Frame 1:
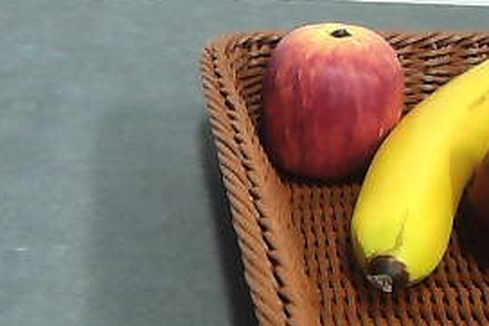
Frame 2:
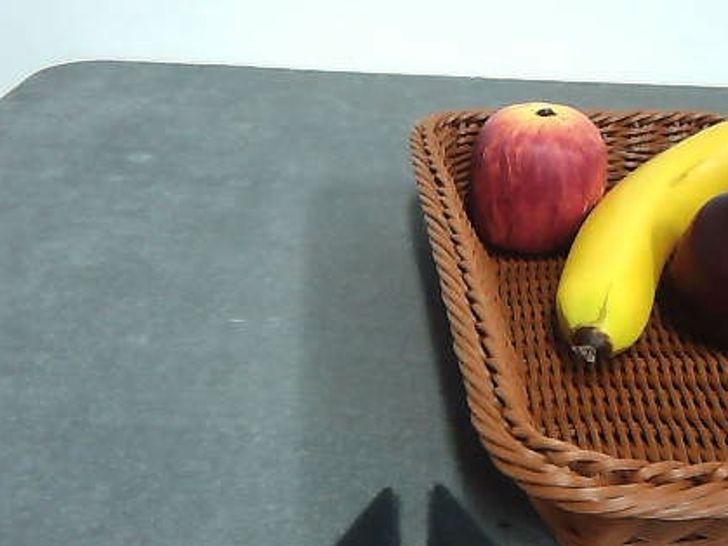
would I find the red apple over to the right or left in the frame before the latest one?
right
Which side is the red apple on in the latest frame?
right
